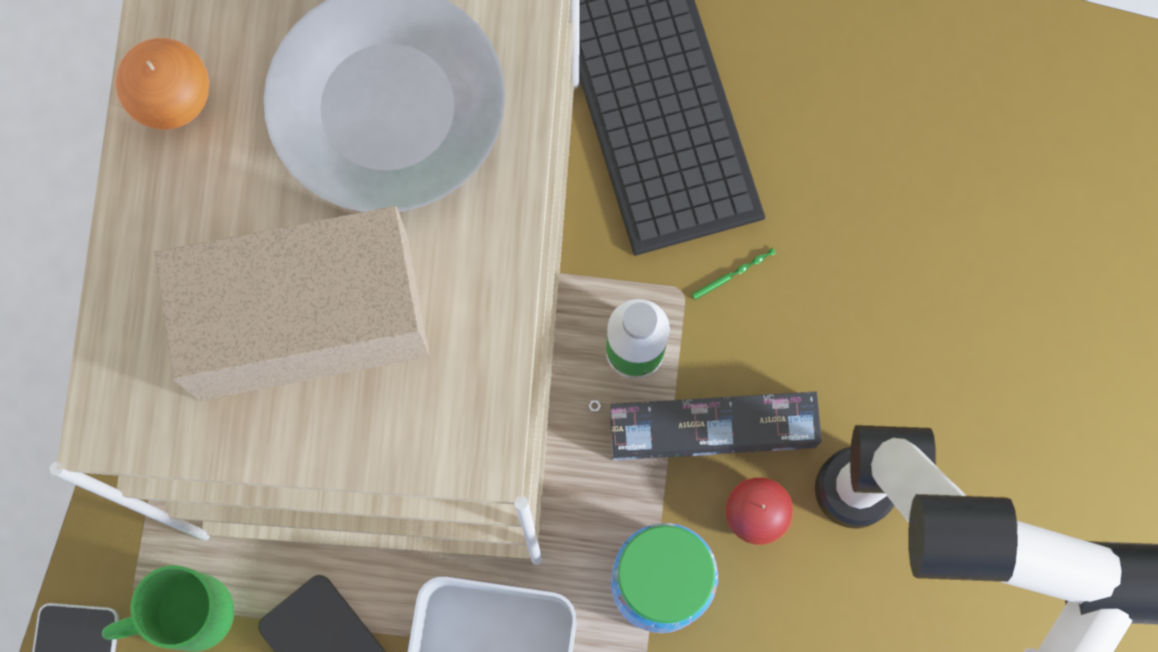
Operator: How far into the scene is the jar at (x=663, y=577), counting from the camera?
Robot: 142 cm
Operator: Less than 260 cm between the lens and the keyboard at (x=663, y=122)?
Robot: Yes
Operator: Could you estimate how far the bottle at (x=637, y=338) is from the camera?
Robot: 146 cm
